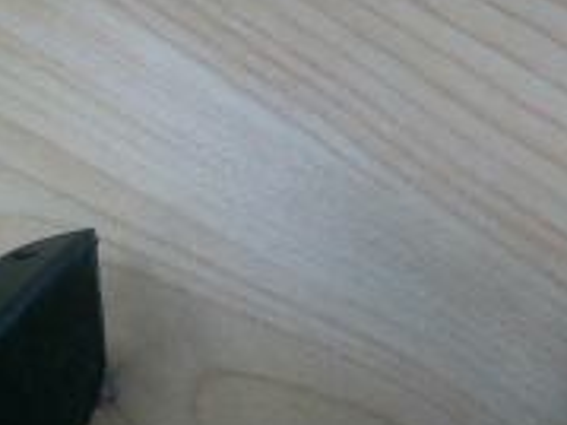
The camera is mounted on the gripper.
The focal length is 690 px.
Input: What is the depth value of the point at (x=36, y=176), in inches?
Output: 4.7 in.
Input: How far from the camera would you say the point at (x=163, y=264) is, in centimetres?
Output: 11.1 cm.
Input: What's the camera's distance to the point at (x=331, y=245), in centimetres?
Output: 11.1 cm.
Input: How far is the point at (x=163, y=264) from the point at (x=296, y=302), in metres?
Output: 0.022 m.
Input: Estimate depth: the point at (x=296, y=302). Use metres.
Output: 0.107 m.
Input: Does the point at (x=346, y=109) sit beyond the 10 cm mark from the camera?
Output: Yes.
